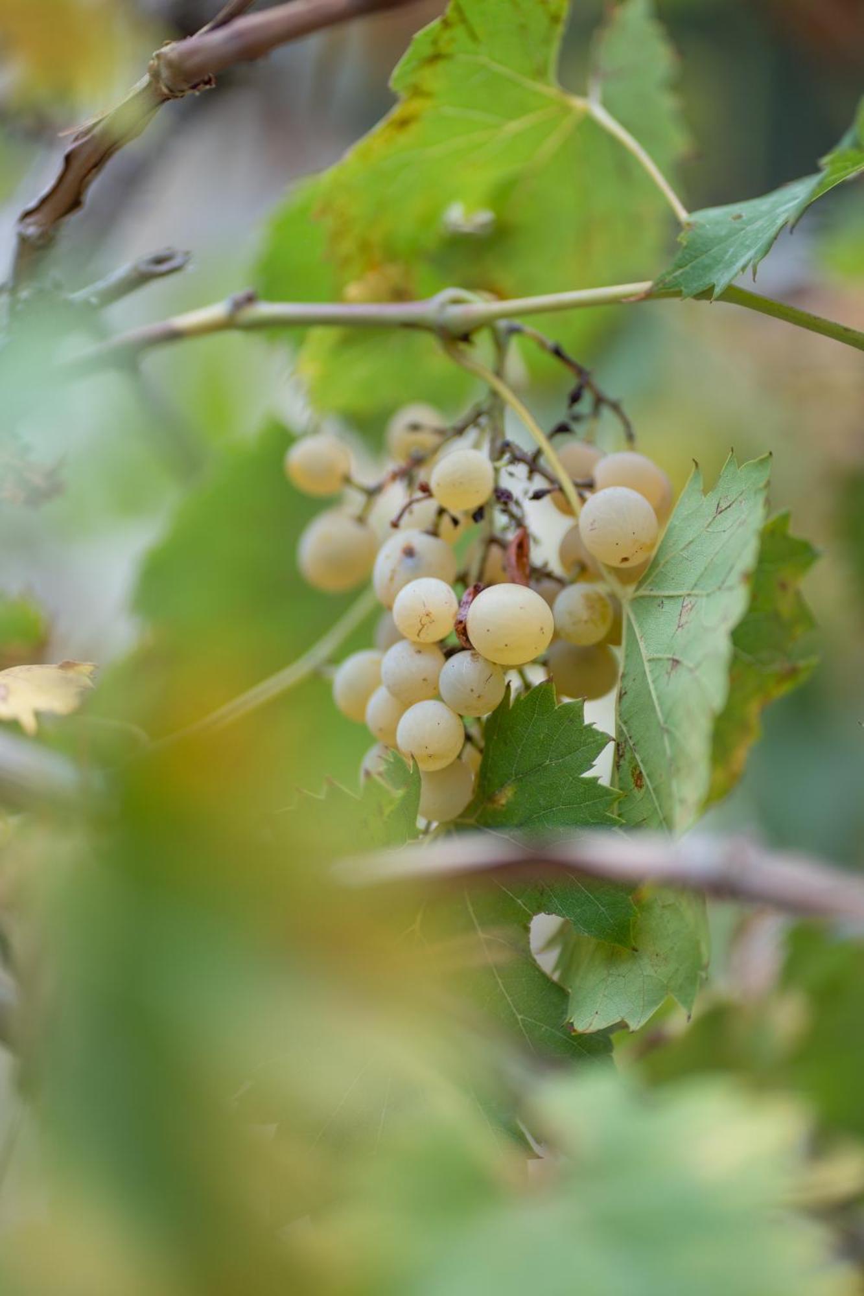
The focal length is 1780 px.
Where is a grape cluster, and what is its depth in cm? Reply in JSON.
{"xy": [472, 583], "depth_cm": 34.4}
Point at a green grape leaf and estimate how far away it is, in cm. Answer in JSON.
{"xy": [685, 645], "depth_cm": 30.4}
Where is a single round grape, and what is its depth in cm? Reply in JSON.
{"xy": [510, 623], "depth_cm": 31.3}
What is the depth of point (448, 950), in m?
0.315
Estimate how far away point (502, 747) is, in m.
0.326
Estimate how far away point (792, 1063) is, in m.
0.479
